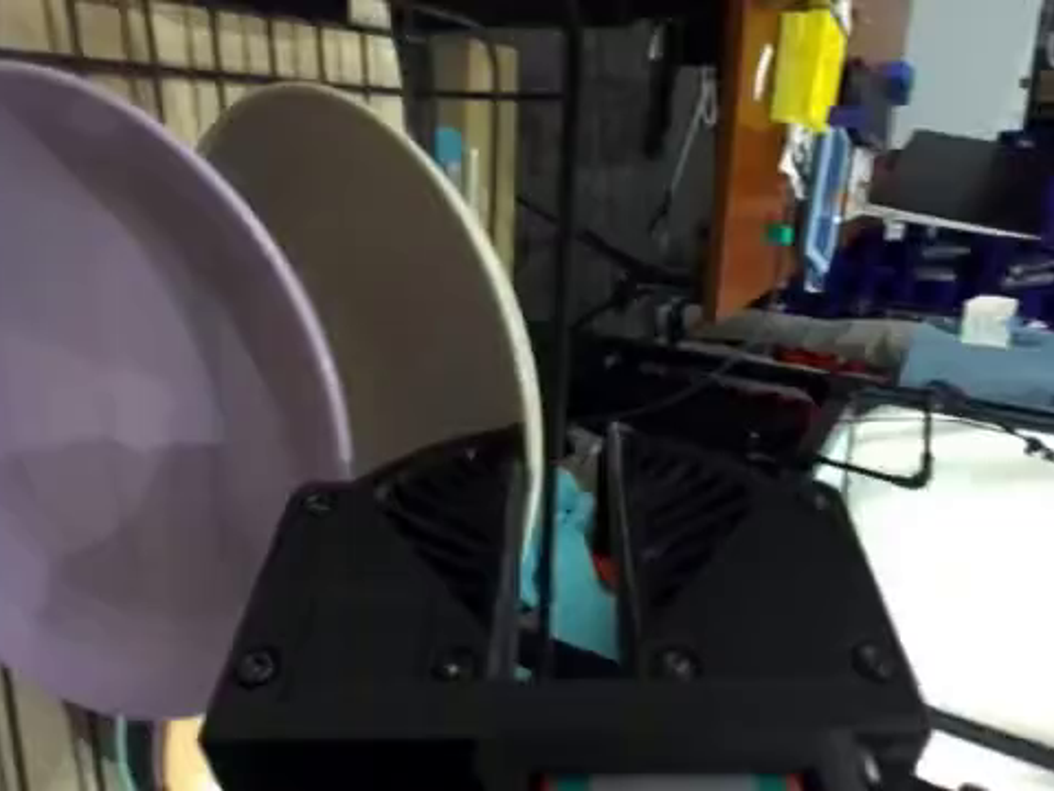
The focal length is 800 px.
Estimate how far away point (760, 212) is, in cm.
174.2
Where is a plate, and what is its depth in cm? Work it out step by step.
Location: (126, 376)
Opposite edges: (60, 74), (194, 712)
Span in pixels = √((194 - 60)² + (712 - 74)²) = 652 px
True span ≈ 16.3 cm
Depth = focal length × true span / span in pixels = 800 × 16.3 / 652 = 20.0 cm
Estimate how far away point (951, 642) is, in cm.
309.1
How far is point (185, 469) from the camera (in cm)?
21.6
